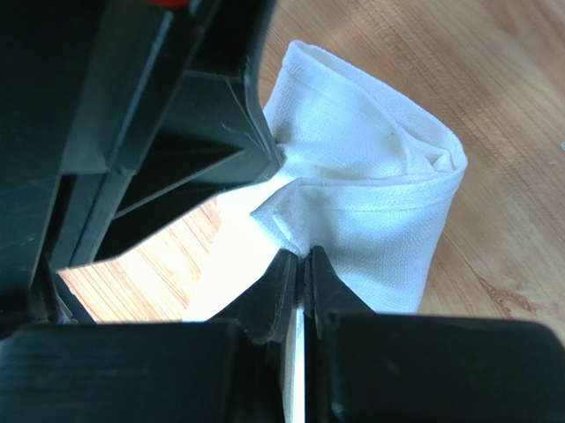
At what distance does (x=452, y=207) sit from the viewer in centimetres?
14.3

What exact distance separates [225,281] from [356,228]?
8.6 cm

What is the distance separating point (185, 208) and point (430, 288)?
0.102 m

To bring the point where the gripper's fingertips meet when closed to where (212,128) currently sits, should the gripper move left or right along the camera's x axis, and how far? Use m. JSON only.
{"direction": "left", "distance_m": 0.025}

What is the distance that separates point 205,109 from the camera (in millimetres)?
94

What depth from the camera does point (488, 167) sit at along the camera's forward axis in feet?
0.442

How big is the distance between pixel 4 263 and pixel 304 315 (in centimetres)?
5.7

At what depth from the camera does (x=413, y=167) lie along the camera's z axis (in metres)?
0.123

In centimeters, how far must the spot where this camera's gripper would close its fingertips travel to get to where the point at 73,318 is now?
18.1

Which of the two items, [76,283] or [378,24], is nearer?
[378,24]

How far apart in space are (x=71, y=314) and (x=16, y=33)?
258mm

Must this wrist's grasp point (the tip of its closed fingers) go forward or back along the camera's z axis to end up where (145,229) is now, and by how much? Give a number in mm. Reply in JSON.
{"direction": "back", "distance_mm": 37}

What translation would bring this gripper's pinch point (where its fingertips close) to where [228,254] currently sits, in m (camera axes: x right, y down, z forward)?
(-0.033, 0.004, 0.039)

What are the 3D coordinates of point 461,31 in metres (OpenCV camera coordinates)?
(0.062, -0.063, 0.128)

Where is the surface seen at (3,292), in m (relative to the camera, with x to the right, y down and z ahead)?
(-0.052, 0.015, 0.072)

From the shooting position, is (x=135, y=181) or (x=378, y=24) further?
(x=378, y=24)

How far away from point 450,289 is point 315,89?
0.095 meters

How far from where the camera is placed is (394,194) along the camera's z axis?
121 millimetres

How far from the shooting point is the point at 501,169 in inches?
5.25

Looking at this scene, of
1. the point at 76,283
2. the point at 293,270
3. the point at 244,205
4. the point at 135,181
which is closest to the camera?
the point at 135,181

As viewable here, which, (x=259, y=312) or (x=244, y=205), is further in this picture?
(x=244, y=205)

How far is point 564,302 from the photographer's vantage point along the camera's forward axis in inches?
5.31

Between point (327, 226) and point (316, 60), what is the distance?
5.9cm

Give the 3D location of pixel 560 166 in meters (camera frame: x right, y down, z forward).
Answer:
(0.096, -0.016, 0.126)

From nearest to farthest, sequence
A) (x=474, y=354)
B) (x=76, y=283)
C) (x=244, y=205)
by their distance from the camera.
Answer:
(x=474, y=354), (x=244, y=205), (x=76, y=283)

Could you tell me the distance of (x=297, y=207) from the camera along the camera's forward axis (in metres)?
0.131

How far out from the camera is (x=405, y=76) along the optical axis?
13.9cm
